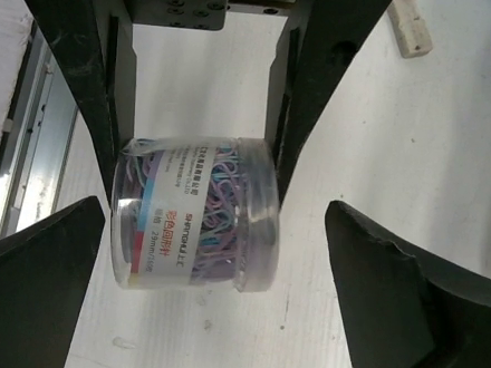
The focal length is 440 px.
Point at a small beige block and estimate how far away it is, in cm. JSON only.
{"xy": [413, 20], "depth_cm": 32.7}
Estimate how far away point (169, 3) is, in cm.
16.3
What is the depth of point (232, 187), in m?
0.151
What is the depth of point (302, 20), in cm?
12.4
